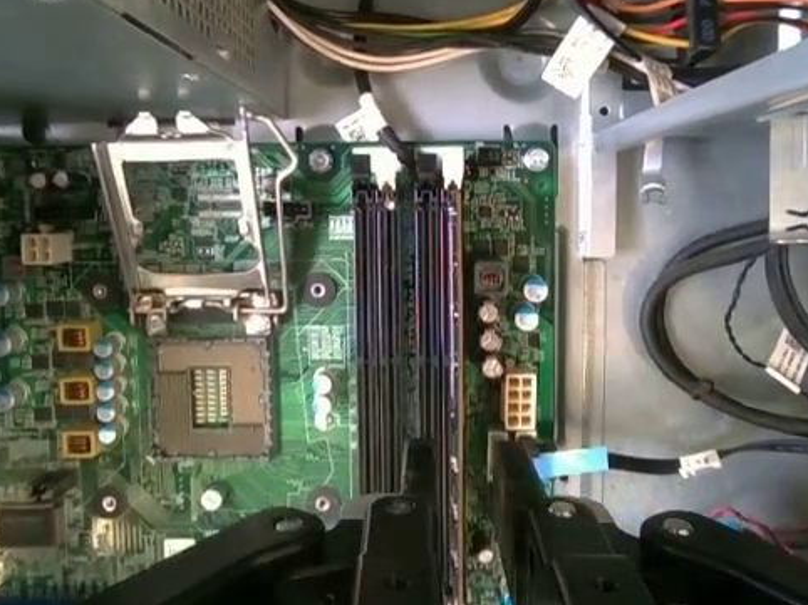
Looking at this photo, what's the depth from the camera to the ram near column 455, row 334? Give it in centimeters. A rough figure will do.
Somewhere near 21cm.
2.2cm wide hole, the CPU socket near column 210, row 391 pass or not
No.
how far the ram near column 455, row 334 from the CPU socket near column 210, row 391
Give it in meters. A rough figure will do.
About 0.09m apart.
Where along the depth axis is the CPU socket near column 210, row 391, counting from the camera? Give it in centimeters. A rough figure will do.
23cm or so.
